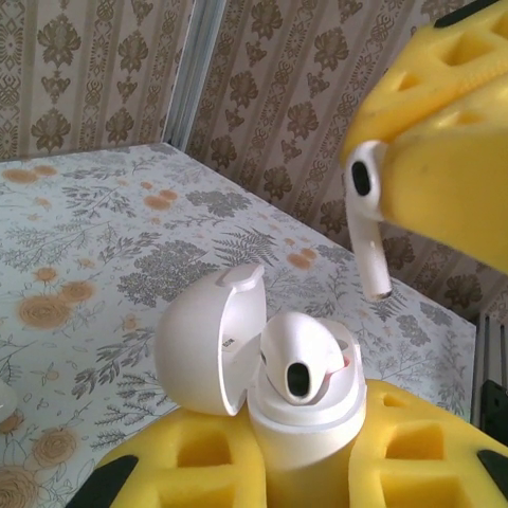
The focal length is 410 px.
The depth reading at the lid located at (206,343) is 0.064 m.
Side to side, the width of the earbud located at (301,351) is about 0.013 m.
